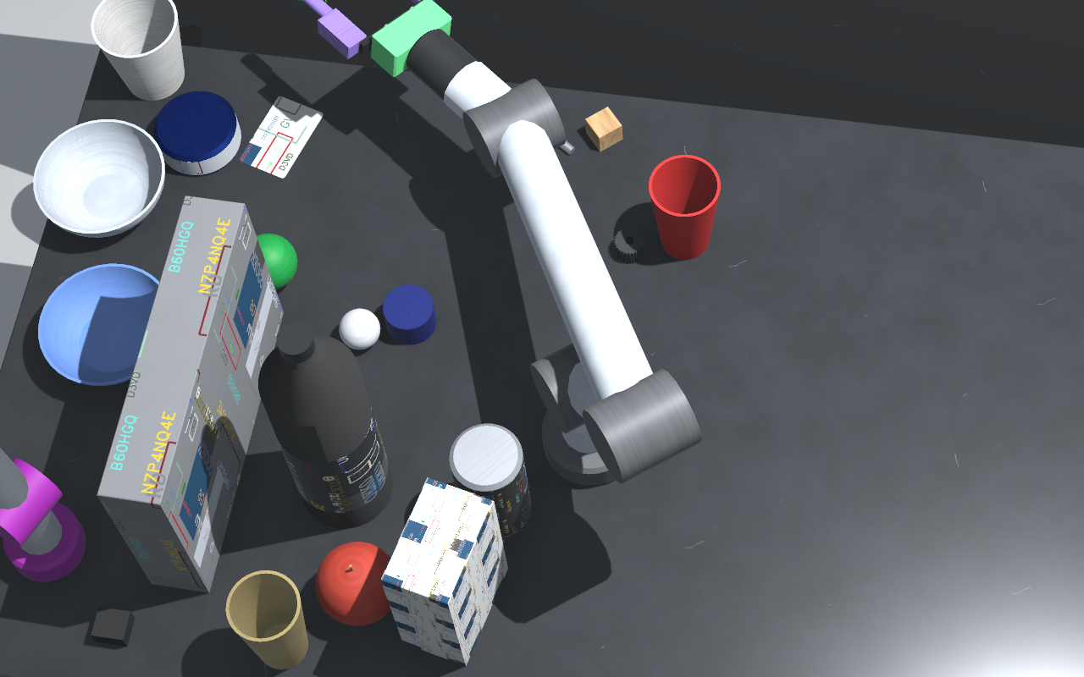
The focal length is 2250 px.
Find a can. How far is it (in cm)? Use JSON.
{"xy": [493, 472], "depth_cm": 199.2}
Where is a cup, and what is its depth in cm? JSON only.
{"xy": [138, 36], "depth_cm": 233.8}
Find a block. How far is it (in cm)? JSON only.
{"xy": [113, 626], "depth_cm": 206.0}
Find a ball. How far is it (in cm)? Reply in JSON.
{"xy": [359, 329], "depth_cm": 216.0}
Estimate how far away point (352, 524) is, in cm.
210.1
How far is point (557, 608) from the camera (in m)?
2.060
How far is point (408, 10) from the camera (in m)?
2.182
